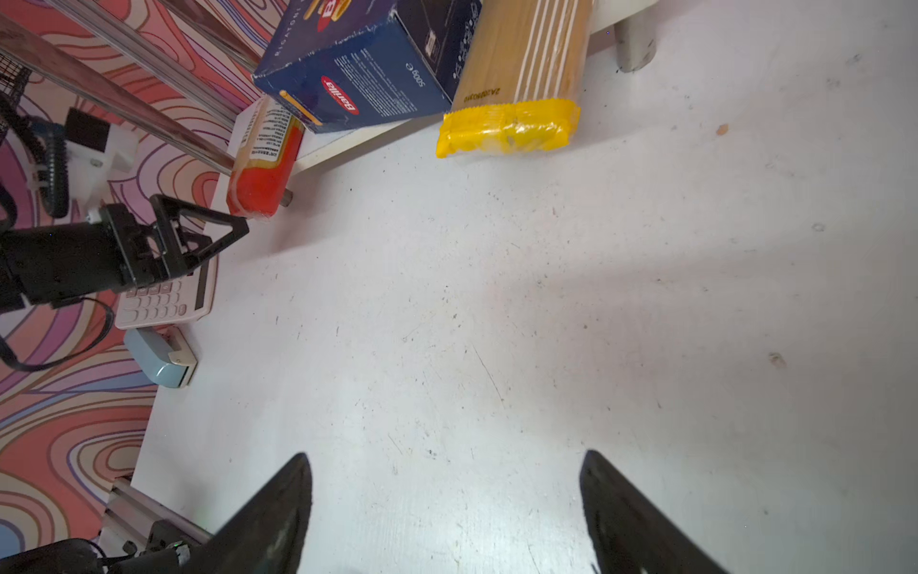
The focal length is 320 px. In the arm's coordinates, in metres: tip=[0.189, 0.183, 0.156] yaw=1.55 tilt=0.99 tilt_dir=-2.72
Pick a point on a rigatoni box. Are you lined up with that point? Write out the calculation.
Rigatoni box: pixel (367, 85)
Going straight down, the gripper lands at: (559, 443)
Error right in the image ~ -0.084 m
Error up in the image ~ 0.243 m
Image right, in the arm's axes = (cos(yaw), sin(yaw)) = (cos(1.55), sin(1.55)) = (0.021, 1.000)
Image up, in the arm's axes = (-sin(yaw), cos(yaw)) = (-1.000, 0.021)
Move = error right * image right + error up * image up = -0.084 * (0.021, 1.000) + 0.243 * (-1.000, 0.021) = (-0.245, -0.079) m
New position = tip + move = (0.189, 0.183) + (-0.245, -0.079) = (-0.056, 0.104) m
Length of the move = sqrt((-0.245)**2 + (-0.079)**2) = 0.257 m
Lined up (within 0.02 m)? 0.257 >= 0.02, so no
